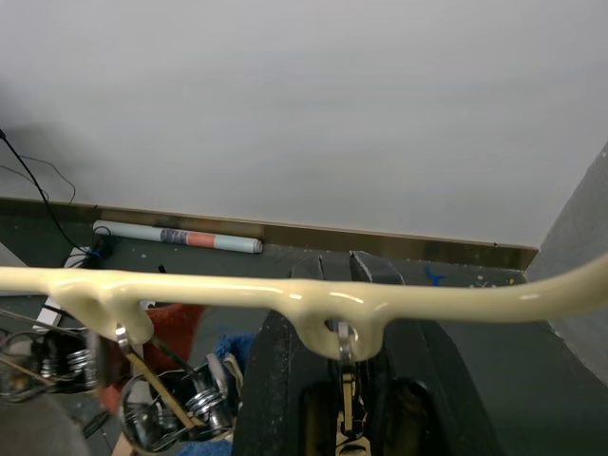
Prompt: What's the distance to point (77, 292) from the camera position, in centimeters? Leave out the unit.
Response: 6.4

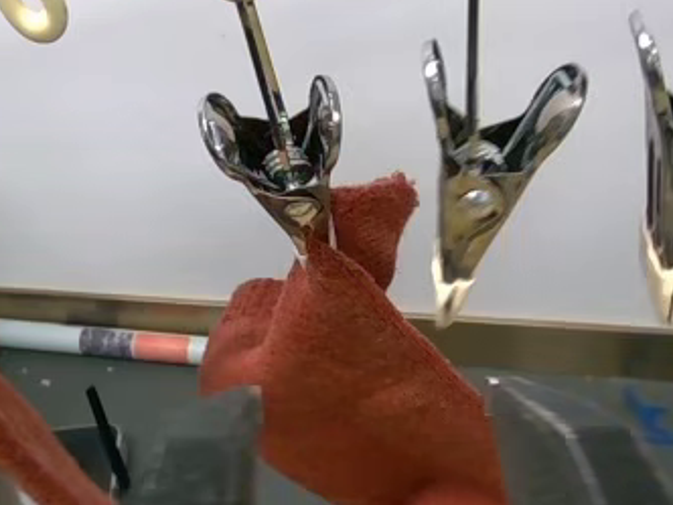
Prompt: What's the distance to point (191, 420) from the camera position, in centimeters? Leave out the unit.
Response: 8.4

